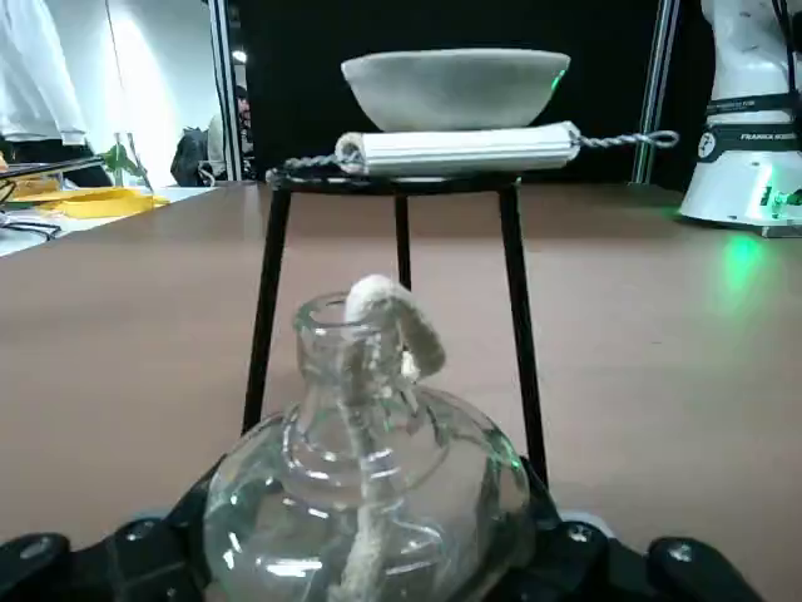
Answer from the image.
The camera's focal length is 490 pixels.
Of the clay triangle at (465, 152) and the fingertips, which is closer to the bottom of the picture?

the fingertips

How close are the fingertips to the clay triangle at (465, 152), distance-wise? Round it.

4 in

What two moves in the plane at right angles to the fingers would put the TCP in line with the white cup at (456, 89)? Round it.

1 in right, then 4 in up

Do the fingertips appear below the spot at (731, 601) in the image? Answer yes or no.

no

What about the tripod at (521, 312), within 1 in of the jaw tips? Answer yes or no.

no

